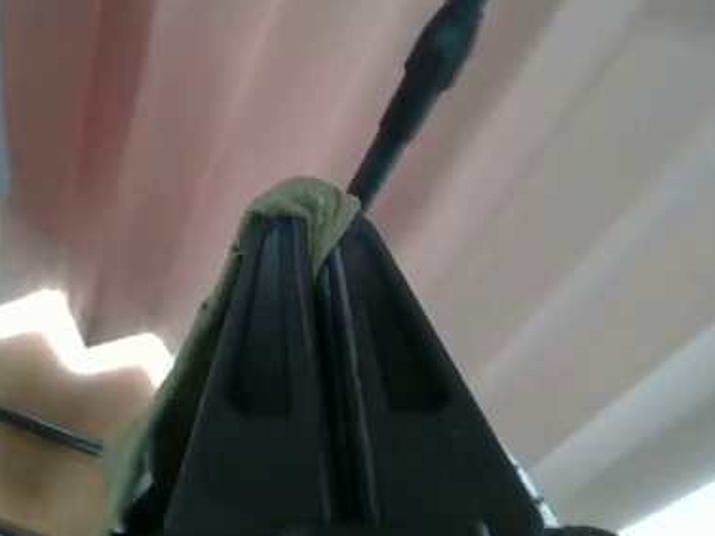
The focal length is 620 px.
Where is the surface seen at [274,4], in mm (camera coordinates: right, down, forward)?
(-78, -247, 567)

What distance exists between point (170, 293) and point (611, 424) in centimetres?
66.2

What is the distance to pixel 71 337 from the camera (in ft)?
2.921

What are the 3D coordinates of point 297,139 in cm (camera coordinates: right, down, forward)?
(-6.5, -13.7, 65.8)

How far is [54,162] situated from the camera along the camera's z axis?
0.703 metres

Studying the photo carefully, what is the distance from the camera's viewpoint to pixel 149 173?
69.9 centimetres

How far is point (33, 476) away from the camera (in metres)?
0.761

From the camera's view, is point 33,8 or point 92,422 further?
point 92,422

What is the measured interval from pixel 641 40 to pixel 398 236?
12.19 inches

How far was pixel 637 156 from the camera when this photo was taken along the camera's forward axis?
66.6 cm

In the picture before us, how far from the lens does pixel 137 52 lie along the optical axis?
601 mm

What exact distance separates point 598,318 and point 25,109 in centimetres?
73.1

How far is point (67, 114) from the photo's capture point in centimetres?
66.1

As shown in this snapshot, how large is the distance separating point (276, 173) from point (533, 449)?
623 millimetres

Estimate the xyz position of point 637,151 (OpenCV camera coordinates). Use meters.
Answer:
(0.278, -0.118, 0.661)

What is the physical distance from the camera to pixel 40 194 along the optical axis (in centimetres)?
72.4

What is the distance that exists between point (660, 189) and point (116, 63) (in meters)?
0.585

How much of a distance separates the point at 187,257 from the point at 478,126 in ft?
1.313

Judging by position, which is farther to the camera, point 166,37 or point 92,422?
point 92,422

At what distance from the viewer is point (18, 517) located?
0.737 metres
